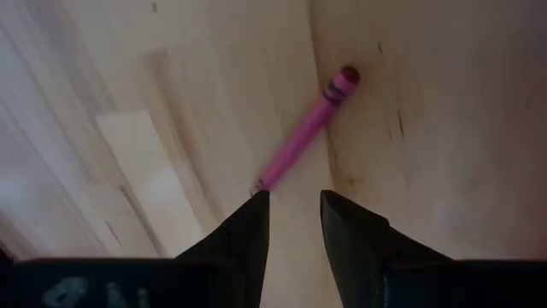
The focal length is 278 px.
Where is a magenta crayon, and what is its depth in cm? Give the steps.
Location: (303, 138)
Endpoints: (295, 125), (313, 139)
Size in the image = √((313 − 295)² + (139 − 125)²) = 23 px
True size ≈ 1.0 cm
Distance from the camera = focal length × true size / size in the image = 278 × 1.0 / 23 = 12.1 cm
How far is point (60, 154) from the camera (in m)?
0.188
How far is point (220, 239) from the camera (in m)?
0.065
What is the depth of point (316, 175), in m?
0.139
